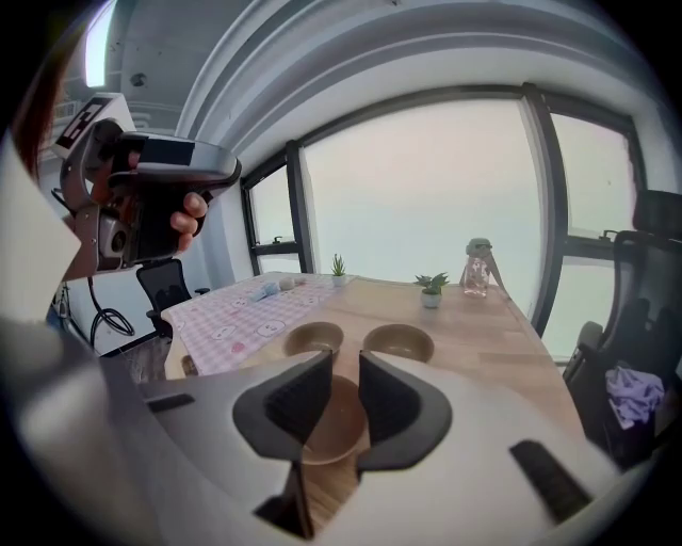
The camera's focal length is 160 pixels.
farther target (the bowls near (401,344), the point at (254,325)): The point at (254,325).
spatial distance the bowls near (401,344) to the point at (306,319): 279 mm.
which farther the point at (276,277) vs the point at (431,279): The point at (276,277).
the point at (306,319) distance from viewpoint: 454 mm.
depth to the point at (200,224): 126 mm.
